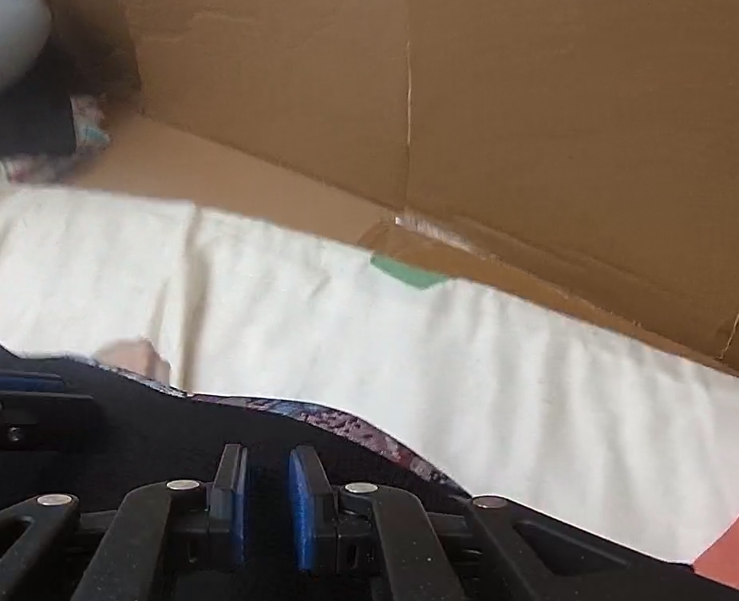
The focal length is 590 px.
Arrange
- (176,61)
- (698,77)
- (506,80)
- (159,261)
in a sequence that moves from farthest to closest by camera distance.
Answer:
1. (176,61)
2. (159,261)
3. (506,80)
4. (698,77)

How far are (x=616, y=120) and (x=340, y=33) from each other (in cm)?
17.1

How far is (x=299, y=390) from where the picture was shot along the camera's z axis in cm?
25.3

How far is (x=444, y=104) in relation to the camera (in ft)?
1.029

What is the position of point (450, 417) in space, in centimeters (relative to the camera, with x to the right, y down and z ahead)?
(3.4, 4.8, 24.2)

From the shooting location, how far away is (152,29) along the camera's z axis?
17.38 inches

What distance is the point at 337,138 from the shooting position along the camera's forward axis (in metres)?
0.384

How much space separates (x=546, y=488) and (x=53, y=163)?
17.15 inches

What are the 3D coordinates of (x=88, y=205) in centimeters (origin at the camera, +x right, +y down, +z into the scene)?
(-18.3, -6.4, 35.8)

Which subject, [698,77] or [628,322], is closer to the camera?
[698,77]

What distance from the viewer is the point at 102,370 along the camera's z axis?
0.203 meters

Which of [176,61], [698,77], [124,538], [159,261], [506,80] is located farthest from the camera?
[176,61]

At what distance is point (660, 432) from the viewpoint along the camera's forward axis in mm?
228

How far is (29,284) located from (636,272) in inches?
13.20

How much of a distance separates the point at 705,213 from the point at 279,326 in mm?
210

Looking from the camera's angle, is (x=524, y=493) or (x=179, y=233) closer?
(x=524, y=493)

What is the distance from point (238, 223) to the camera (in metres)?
0.337

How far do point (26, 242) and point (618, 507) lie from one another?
0.359m

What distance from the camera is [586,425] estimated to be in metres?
0.236

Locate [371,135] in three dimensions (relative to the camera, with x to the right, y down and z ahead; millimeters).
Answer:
(3, -103, 363)

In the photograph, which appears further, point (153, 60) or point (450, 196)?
point (153, 60)

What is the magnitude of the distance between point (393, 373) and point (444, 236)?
126mm

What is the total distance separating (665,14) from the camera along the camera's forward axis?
8.10 inches
